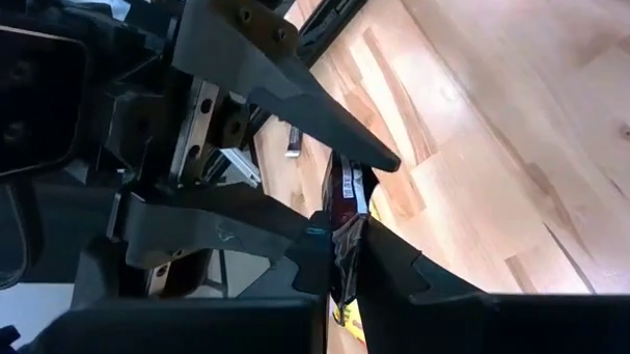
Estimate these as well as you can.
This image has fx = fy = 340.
Question: How far does the surface at column 551, row 91 lie from the point of view of this shot? Reply in plain English.
Answer: About 11.6 inches.

Question: How far is it from the surface at column 555, row 129 over to the surface at column 298, row 105? Reply in plain English.
Answer: Around 11.0 inches.

Question: what's the real distance the surface at column 627, row 132 to the surface at column 309, row 44
Reply in plain English.
Answer: Best guess: 17.0 inches.

Question: If I'm looking through this camera, how far away is the surface at column 298, row 105? Reply in plain English.
Answer: Approximately 4.2 inches.

